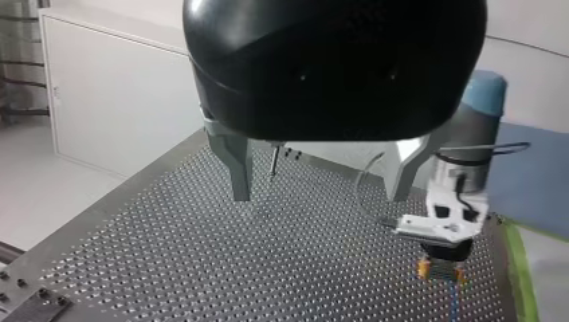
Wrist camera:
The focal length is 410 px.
Is it more than 1000 mm from the camera to the spot at (463, 152)? Write 1 for yes and 0 for no.

0

Is it more than 3200 mm from the camera to the spot at (118, 133)? Write 1 for yes and 0 for no.

0

Is it more than 1700 mm from the camera to the spot at (137, 188)? Write 1 for yes and 0 for no.

0

Is it more than 300 mm from the camera to the spot at (116, 306)? Write 1 for yes and 0 for no.

1

Is it more than 700 mm from the camera to the spot at (133, 54)? Write 1 for yes and 0 for no.

1

